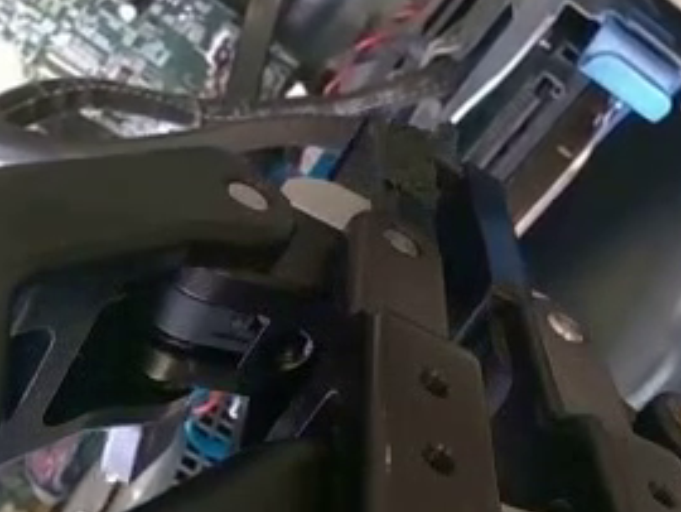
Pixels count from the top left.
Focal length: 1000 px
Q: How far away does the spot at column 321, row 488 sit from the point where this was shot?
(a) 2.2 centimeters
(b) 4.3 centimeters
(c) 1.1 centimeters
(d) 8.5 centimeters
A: (d)
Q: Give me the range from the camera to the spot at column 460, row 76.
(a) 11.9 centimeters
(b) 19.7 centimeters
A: (b)
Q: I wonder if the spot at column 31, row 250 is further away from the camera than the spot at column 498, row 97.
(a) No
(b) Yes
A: (a)
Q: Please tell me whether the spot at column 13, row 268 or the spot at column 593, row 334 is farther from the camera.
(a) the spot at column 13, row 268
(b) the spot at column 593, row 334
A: (b)
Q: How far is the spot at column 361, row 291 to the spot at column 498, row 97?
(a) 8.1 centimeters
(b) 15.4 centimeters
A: (a)
